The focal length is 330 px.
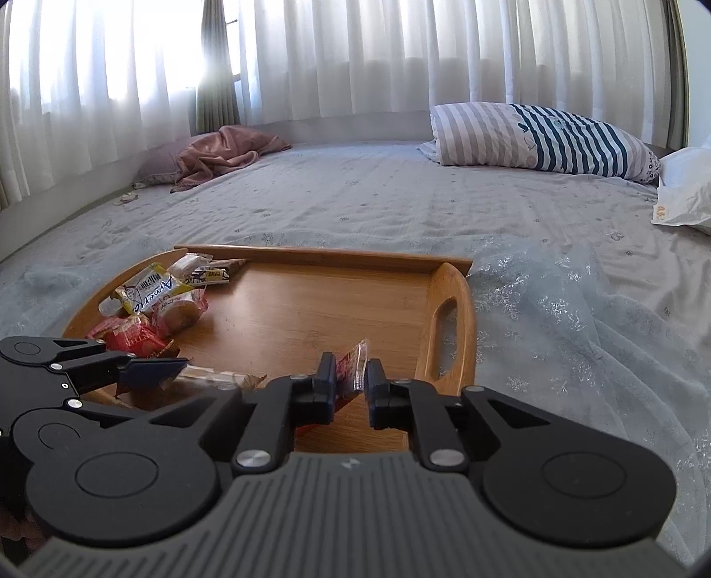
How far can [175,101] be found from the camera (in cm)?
119.0

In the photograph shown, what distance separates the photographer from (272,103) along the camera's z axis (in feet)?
4.85

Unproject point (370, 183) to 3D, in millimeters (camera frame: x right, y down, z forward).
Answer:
(44, -226, 732)

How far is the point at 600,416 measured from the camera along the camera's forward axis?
16.0cm

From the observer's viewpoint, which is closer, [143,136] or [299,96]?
[143,136]

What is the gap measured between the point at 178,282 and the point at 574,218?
25.22 inches

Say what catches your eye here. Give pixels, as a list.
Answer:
- thin red packet (351,369)

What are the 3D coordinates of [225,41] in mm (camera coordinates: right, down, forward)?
(-628, -1205, 1236)

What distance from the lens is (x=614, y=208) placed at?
568mm

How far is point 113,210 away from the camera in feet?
2.70

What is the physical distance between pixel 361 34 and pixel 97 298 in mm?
1512

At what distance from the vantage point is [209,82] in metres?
1.29

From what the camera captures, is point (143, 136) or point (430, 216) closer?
point (430, 216)

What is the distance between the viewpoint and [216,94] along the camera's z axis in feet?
4.37

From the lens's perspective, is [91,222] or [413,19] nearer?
[91,222]

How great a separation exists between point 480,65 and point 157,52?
1415mm

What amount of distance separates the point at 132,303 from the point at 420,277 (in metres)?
0.30

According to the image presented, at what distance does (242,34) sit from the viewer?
1.27 meters
